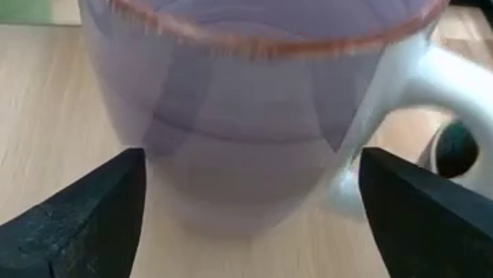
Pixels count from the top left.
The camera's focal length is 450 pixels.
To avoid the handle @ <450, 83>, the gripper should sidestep left.
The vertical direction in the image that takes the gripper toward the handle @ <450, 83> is up.
